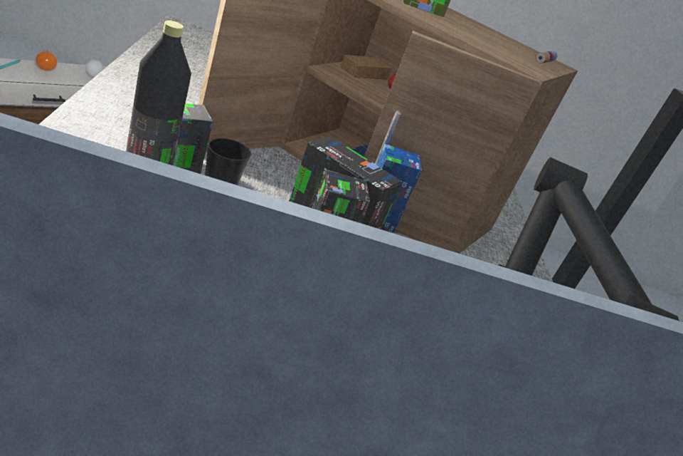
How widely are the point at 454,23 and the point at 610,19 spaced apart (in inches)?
83.08

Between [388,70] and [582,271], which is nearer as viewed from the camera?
[388,70]

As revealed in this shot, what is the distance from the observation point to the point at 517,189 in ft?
11.556

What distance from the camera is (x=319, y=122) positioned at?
157.7 centimetres

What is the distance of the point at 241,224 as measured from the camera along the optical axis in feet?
1.730

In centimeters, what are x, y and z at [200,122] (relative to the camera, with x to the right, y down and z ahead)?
(-27.3, -20.3, 120.2)

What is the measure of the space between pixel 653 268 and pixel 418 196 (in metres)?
2.884

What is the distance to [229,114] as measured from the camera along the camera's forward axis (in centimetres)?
133.9

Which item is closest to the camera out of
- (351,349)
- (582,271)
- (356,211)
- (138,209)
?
(138,209)

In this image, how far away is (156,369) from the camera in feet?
2.039

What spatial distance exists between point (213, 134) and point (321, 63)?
30.3cm

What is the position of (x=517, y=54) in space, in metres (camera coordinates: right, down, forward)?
(0.350, -0.344, 1.236)

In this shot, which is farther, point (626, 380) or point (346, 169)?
point (346, 169)

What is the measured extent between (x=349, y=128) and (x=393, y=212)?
0.544 metres

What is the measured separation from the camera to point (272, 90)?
1.378m

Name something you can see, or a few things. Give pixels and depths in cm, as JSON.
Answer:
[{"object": "box", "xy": [366, 67], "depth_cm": 143.2}, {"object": "battery", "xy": [546, 56], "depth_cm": 122.4}]

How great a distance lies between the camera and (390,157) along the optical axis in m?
1.126

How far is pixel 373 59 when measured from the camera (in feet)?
4.888
